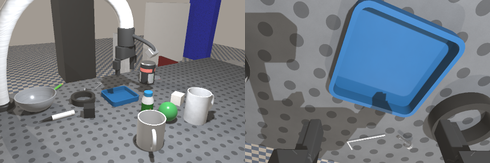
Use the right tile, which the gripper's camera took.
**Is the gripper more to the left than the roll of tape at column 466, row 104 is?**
yes

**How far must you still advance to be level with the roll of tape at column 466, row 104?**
roughly 9.0 cm

